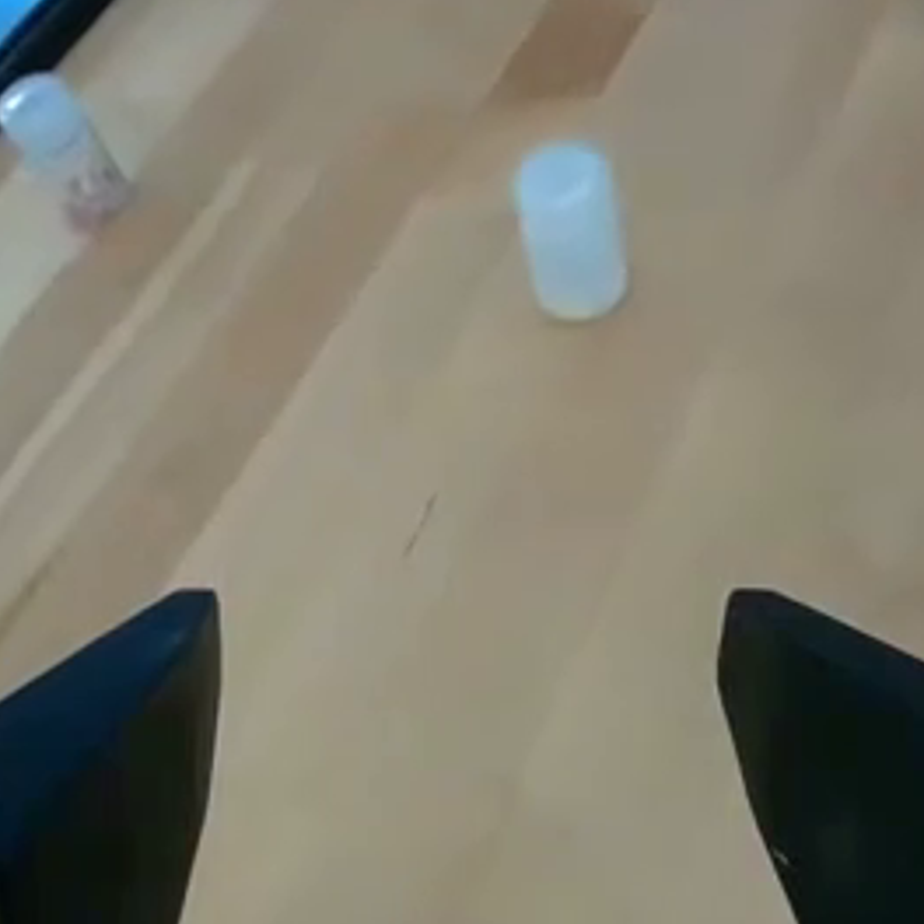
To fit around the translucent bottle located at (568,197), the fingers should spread 1.3 in.
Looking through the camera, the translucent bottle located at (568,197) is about 14.6 in away.
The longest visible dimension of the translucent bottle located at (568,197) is 2.5 in.
